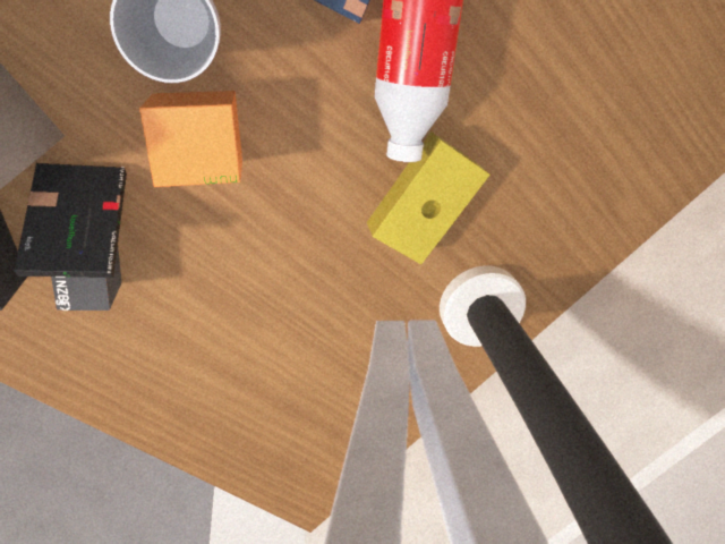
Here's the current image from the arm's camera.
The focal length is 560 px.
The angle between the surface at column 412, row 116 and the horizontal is 30 deg.
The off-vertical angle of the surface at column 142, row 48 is 6 deg.
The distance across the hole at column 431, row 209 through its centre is 1.8 cm.
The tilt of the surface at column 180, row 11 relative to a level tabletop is 0 deg.
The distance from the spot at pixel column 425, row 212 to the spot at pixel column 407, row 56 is 15.0 cm.
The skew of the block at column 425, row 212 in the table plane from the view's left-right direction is 55 deg.
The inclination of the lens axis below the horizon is 61 deg.
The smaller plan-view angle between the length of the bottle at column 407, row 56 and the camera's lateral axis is 85 deg.
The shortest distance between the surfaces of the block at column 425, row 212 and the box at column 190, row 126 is 13.0 cm.
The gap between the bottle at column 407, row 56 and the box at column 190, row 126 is 11.4 cm.
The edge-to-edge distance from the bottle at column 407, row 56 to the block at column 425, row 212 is 0.5 cm.
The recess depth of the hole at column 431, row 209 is 1.2 cm.
